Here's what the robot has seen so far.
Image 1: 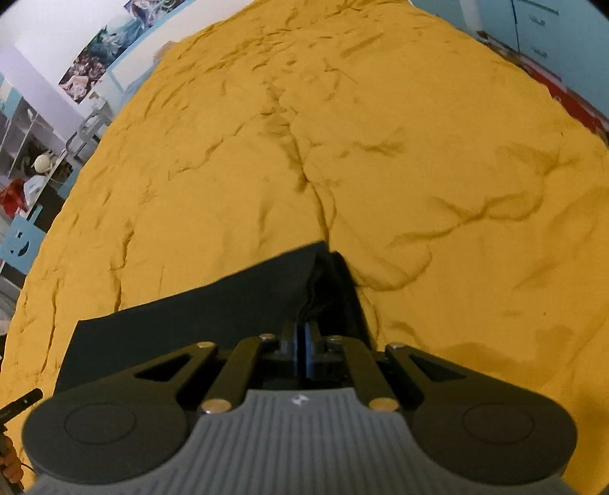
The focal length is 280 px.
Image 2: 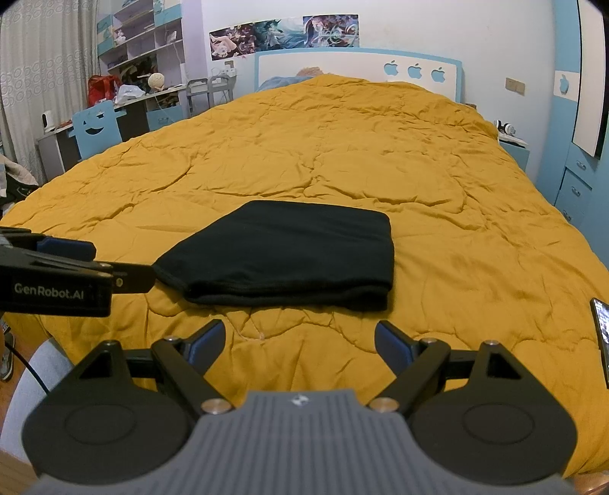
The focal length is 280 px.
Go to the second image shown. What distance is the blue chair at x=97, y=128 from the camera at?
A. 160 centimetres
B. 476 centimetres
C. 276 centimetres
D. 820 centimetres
A. 160 centimetres
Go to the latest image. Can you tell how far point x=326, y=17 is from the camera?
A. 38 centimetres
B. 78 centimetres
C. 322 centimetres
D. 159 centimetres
D. 159 centimetres
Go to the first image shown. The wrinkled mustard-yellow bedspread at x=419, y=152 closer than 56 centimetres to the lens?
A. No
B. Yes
B. Yes
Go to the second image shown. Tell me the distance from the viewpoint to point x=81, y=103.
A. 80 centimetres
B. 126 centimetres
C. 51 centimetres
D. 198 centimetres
D. 198 centimetres
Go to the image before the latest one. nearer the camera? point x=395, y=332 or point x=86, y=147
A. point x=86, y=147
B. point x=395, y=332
B. point x=395, y=332
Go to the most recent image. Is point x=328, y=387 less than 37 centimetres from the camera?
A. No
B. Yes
B. Yes
